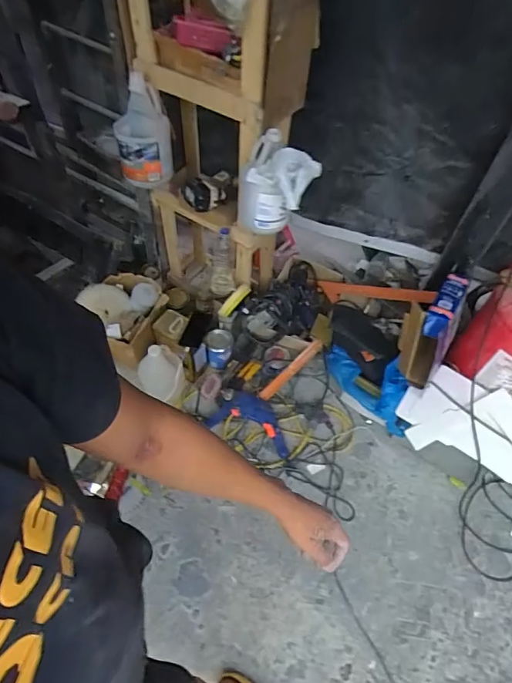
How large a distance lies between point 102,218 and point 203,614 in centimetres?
163.0

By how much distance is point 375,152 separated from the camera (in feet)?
4.471

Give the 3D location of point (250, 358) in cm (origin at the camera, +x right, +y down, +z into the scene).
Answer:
(-2.2, 6.4, 171.0)

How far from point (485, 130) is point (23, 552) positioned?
1.431m

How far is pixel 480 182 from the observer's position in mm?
1334

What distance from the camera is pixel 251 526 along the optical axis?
1.409 meters

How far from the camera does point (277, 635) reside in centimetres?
125.5

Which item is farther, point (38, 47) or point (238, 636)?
point (38, 47)

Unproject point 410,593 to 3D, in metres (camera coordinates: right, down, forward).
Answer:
(0.466, 0.761, 1.325)

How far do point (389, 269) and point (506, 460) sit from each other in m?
0.974

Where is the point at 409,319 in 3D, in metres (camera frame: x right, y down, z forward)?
(0.472, -0.068, 1.355)

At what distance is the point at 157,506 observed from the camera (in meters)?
1.421

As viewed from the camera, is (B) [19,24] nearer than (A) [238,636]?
No

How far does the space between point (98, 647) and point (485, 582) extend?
1397 millimetres

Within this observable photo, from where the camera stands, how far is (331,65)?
1.110 m

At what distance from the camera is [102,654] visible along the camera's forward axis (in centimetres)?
33.7

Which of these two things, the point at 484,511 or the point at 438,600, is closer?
the point at 438,600

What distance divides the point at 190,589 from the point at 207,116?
152.7 cm

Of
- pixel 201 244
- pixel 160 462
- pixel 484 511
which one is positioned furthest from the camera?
pixel 201 244

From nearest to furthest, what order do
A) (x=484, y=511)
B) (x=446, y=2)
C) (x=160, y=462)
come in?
(x=160, y=462), (x=446, y=2), (x=484, y=511)

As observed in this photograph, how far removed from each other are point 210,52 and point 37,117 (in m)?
0.503

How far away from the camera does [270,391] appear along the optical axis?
1651 millimetres

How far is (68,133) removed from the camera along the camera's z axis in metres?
1.645
